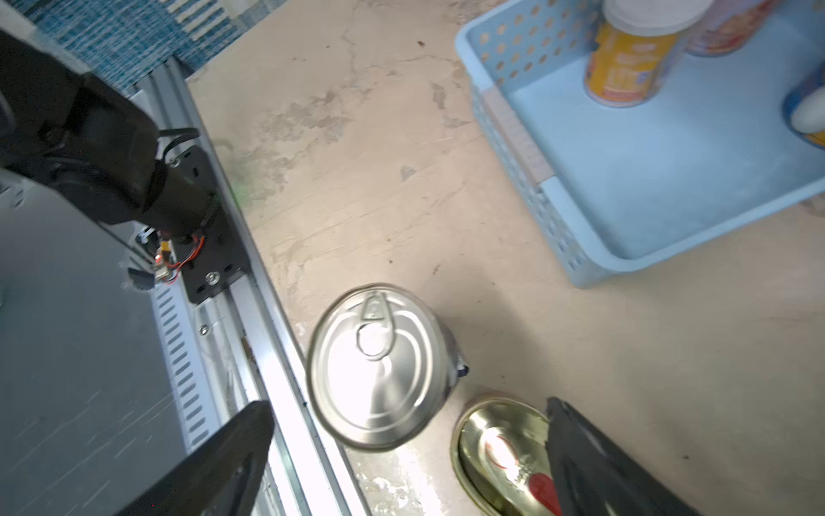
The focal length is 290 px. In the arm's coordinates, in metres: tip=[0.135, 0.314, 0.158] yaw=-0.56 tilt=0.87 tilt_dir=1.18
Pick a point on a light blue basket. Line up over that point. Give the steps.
Light blue basket: at (637, 181)
Spot straight below the gripper: (429, 410)
Offset right in the picture ≈ 0.170 m
Offset up in the picture ≈ 0.161 m
Picture right, in the arm's axes = (cos(yaw), sin(yaw)) = (cos(-0.56), sin(-0.56)) = (0.847, -0.531)
Picture up, in the arm's axes = (-sin(yaw), cos(yaw)) = (0.531, 0.847)
Move = offset right × picture right + offset up × picture up = 0.170 × (0.847, -0.531) + 0.161 × (0.531, 0.847) = (0.229, 0.046) m
Goal = tip + move = (0.135, 0.314) + (0.229, 0.046) = (0.364, 0.360) m
Length of the move = √(0.229² + 0.046²) = 0.234 m
Already lined up (within 0.02 m)? 0.234 ≥ 0.02, so no
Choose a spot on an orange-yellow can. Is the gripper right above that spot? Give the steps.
Orange-yellow can: at (643, 33)
Spot straight below the gripper: (429, 410)
Offset right in the picture ≈ 0.160 m
Offset up in the picture ≈ 0.232 m
Picture right, in the arm's axes = (cos(yaw), sin(yaw)) = (cos(-0.56), sin(-0.56)) = (0.847, -0.531)
Picture up, in the arm's axes = (-sin(yaw), cos(yaw)) = (0.531, 0.847)
Move = offset right × picture right + offset up × picture up = 0.160 × (0.847, -0.531) + 0.232 × (0.531, 0.847) = (0.259, 0.112) m
Goal = tip + move = (0.135, 0.314) + (0.259, 0.112) = (0.394, 0.426) m
Length of the move = √(0.259² + 0.112²) = 0.282 m
Lined up (within 0.02 m)? 0.282 ≥ 0.02, so no
